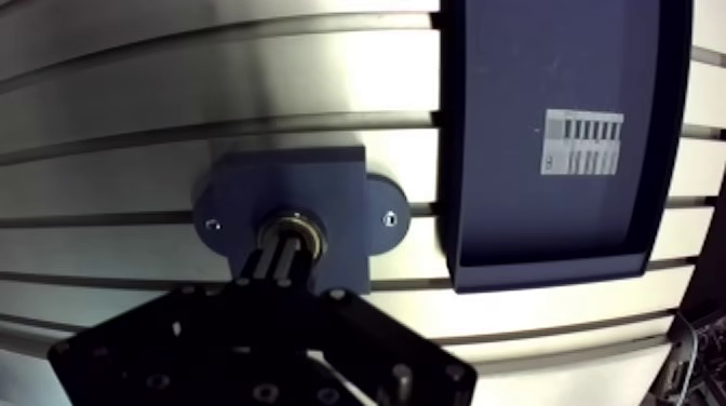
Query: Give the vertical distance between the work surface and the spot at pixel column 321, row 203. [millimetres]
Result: 25 mm
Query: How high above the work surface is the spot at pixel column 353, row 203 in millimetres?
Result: 25 mm
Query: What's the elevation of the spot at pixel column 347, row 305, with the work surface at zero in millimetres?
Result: 104 mm
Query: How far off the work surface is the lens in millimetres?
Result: 202 mm
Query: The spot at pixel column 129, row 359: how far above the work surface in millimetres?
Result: 128 mm
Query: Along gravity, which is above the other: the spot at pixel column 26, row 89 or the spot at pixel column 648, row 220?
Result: the spot at pixel column 648, row 220
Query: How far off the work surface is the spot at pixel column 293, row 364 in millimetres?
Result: 133 mm
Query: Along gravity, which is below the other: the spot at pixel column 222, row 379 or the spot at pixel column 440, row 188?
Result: the spot at pixel column 440, row 188
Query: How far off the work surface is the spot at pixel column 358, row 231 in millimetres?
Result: 25 mm
